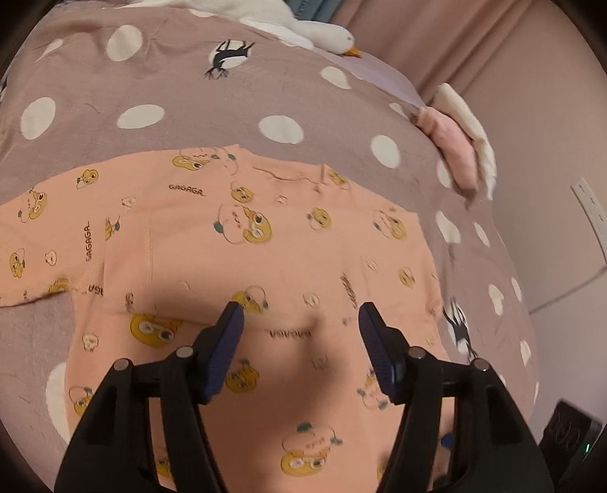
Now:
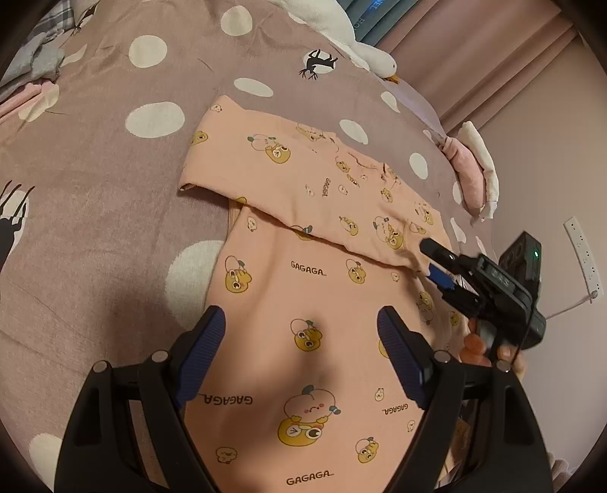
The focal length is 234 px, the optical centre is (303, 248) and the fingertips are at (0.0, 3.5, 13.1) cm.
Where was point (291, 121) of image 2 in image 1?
[171, 150]
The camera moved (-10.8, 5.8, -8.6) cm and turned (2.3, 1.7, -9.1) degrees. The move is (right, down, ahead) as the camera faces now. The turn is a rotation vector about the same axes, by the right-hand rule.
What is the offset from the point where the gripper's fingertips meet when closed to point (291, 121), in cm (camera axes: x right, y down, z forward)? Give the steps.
In image 1: (171, 150)
Lens distortion: too large to triangulate
Depth by eye: about 28.4 cm
Right of the camera: about -1.6 cm
Down from the camera: about -17.2 cm
Offset = (right, down, depth) - fingertips = (-1.6, -17.2, 28.4) - (0.0, 3.5, 13.1) = (-1.6, -20.7, 15.3) cm
Between the fingers? no
